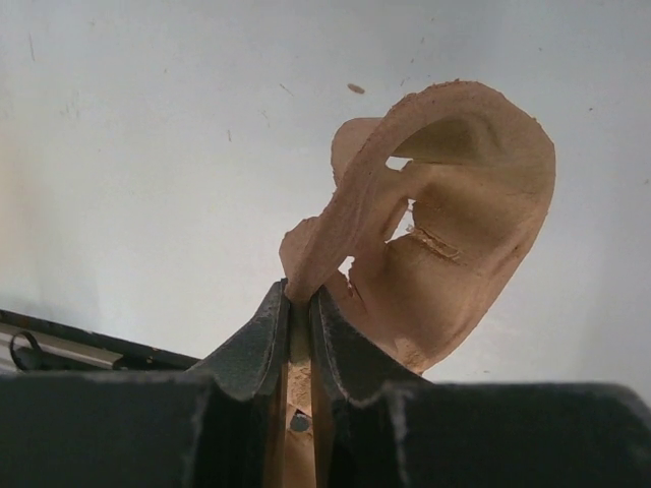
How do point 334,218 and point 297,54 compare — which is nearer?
point 334,218

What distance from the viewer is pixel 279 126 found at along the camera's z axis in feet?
1.229

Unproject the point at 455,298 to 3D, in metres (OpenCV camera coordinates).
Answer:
(0.051, 0.021, 0.176)

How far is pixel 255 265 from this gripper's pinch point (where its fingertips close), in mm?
274

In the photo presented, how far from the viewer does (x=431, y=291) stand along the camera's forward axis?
0.179 metres

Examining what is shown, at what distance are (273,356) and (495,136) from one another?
100mm

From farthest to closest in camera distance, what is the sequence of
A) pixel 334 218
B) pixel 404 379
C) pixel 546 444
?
1. pixel 334 218
2. pixel 404 379
3. pixel 546 444

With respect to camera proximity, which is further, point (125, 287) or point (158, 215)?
point (125, 287)

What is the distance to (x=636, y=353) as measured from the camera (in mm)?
336

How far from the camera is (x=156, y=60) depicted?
1.292 feet

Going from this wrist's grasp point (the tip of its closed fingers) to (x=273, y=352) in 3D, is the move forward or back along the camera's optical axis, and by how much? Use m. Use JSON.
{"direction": "back", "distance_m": 0.061}

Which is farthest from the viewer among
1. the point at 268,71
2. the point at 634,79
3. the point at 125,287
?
the point at 125,287

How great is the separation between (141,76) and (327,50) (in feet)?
0.600

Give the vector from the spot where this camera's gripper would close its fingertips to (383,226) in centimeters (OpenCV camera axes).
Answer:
(3.2, -2.4, 2.7)

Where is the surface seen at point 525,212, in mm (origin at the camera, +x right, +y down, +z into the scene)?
(72, -11, 160)

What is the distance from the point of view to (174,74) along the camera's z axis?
1.286 ft

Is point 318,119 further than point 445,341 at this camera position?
Yes

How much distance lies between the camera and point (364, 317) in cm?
17.3

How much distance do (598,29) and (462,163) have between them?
0.715 ft

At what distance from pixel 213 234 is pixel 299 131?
13.3 cm

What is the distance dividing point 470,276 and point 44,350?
1.856 ft

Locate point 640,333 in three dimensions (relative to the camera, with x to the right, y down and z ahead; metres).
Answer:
(0.232, 0.066, 0.332)

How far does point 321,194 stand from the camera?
1.243 ft

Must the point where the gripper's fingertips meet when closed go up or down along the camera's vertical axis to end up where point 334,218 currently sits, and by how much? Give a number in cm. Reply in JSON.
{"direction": "up", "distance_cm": 2.4}

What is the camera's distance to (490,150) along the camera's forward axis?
146 mm

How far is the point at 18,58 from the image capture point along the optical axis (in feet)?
1.448

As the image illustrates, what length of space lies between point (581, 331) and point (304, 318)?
301 millimetres
